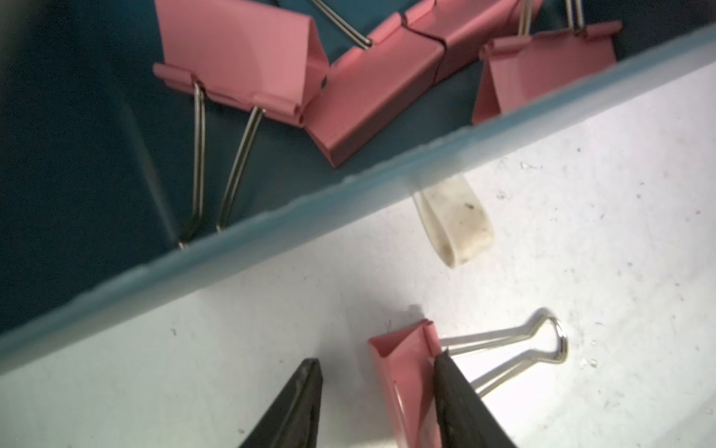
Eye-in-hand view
Operator: Check whether the end effector's approach axis comes within 2 inches of the pink binder clip at (463, 24).
Robot: No
Operator: Is the pink binder clip at (463, 24) beyond where the jaws end up after a 0.72 inches advance along their pointing direction?
Robot: Yes
